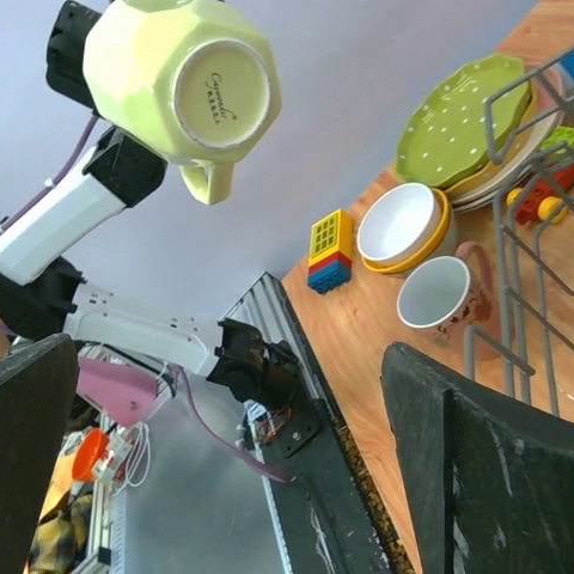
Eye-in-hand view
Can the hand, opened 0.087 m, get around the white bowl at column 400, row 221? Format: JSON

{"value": false}

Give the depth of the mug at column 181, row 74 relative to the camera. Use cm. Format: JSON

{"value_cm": 21.2}

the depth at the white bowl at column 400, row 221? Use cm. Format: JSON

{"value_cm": 62.4}

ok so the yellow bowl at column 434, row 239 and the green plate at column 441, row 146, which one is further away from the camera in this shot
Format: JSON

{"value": "green plate"}

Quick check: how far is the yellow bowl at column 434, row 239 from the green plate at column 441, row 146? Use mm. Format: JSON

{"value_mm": 166}

